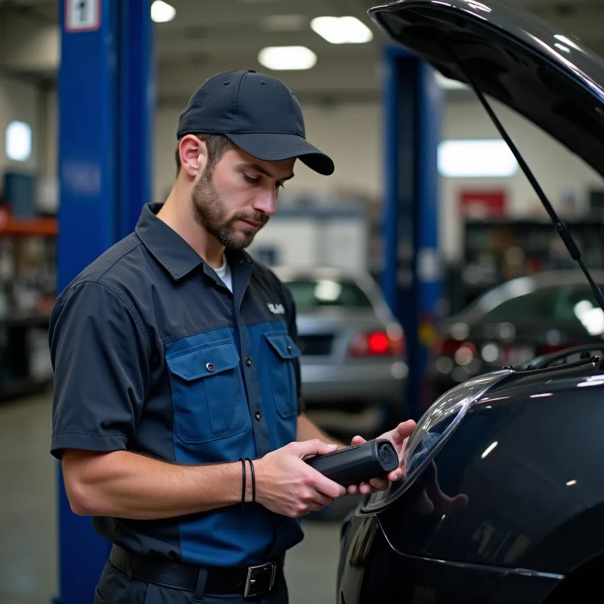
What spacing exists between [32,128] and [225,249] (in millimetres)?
15374

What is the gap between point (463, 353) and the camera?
5480mm

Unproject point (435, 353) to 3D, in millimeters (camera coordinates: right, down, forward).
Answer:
(921, 353, 5809)

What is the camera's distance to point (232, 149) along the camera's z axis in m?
1.68

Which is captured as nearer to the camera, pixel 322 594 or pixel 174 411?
pixel 174 411

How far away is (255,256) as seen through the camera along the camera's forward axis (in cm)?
1318

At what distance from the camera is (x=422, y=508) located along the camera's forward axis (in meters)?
1.52

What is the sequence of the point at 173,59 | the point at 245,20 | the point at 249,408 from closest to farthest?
the point at 249,408 < the point at 245,20 < the point at 173,59

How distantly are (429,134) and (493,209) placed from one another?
9.84m

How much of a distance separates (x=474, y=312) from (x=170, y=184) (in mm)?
11815

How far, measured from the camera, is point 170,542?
5.30ft

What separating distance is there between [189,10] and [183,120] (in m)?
10.4

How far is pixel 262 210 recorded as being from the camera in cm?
170

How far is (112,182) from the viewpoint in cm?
297

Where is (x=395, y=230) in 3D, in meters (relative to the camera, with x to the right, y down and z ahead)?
(0.88, -0.67, 7.89)

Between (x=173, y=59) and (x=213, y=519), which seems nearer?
(x=213, y=519)

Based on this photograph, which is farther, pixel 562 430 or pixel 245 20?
pixel 245 20

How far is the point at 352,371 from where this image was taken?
625cm

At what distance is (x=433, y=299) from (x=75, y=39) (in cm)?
560

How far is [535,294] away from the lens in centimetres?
603

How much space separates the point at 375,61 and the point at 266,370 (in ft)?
47.4

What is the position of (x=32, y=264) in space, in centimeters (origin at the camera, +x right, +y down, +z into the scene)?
(-341, -47, 1062)

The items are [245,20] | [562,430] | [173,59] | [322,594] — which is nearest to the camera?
[562,430]
